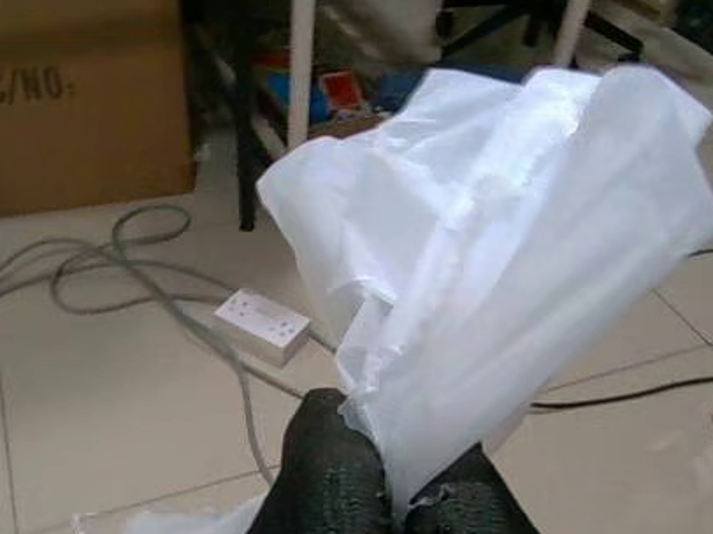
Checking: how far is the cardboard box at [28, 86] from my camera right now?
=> 113.5 cm, roughly.
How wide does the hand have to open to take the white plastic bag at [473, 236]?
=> Probably around 4.9 cm.
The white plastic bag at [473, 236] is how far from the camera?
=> About 8.3 cm from the camera.
